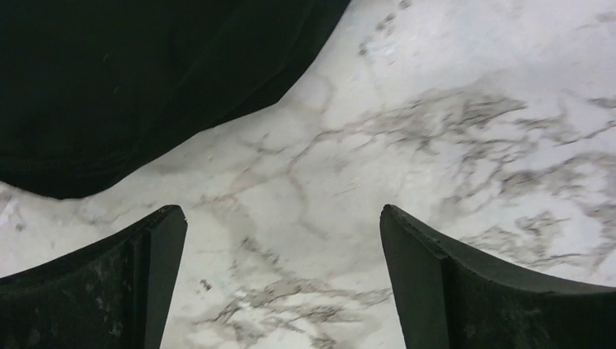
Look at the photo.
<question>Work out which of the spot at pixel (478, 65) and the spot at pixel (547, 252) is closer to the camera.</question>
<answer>the spot at pixel (478, 65)</answer>
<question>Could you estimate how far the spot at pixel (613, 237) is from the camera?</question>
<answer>25.8 centimetres</answer>
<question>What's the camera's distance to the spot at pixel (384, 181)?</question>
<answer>24.3 centimetres</answer>
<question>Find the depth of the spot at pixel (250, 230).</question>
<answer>25.0 centimetres</answer>
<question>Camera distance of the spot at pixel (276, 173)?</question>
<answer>24.0 centimetres</answer>
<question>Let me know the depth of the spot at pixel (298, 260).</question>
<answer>25.7 centimetres</answer>
